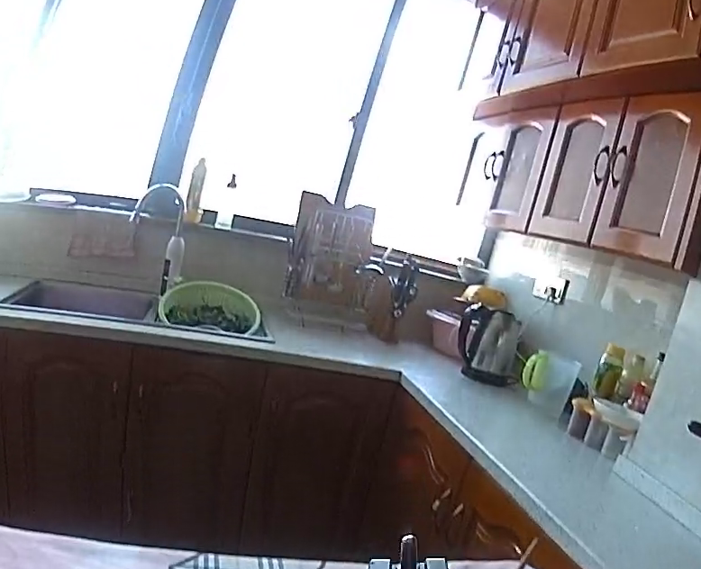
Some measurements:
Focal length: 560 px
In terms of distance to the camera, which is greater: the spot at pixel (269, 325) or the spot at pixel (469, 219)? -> The spot at pixel (469, 219).
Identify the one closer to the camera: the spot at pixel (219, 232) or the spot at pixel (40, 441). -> The spot at pixel (40, 441).
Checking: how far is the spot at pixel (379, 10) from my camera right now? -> About 6.5 feet.
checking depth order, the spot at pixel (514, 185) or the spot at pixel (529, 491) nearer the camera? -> The spot at pixel (529, 491).
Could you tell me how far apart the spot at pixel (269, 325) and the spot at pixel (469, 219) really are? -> About 3.0 feet.
